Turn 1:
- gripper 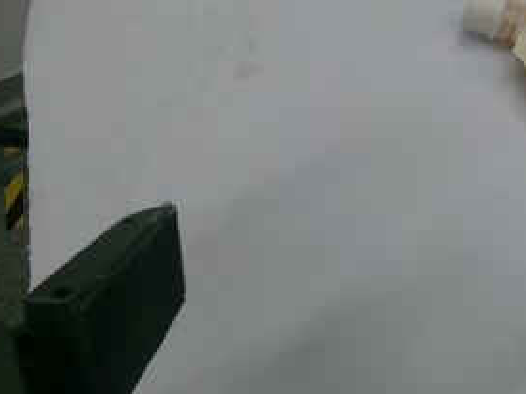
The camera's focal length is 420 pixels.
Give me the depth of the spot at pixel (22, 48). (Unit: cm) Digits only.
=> 130.4
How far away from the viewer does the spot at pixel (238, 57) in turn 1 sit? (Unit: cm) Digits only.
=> 23.4
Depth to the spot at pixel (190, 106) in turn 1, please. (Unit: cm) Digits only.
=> 22.2
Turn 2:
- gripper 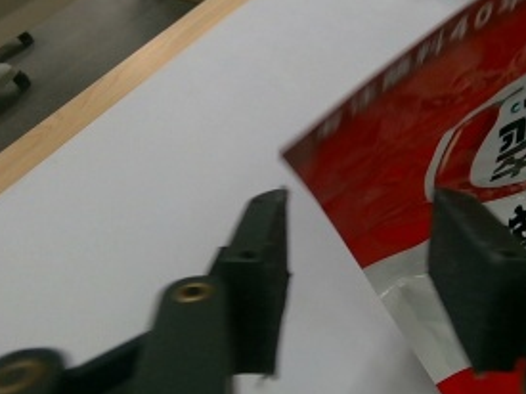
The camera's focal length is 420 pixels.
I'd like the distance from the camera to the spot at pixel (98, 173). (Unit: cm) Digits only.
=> 33.8
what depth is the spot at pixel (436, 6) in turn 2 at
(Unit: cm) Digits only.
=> 34.7
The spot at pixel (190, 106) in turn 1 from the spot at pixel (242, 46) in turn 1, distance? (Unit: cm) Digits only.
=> 4.9
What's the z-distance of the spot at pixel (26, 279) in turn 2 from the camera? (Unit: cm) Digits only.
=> 29.3
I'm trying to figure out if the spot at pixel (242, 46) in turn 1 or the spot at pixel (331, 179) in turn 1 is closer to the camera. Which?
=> spot at pixel (331, 179) in turn 1
